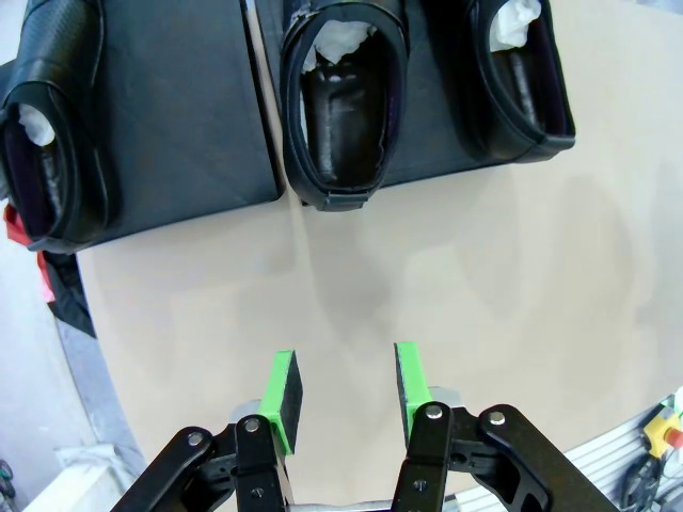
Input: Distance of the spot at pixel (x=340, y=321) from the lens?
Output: 38.4 cm
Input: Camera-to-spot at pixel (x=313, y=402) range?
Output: 39.1 cm
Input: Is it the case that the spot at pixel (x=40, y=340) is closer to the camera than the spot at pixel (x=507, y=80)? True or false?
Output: false
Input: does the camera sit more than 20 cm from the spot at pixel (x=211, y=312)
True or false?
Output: true
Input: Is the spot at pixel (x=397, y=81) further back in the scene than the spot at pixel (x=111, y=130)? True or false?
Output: false
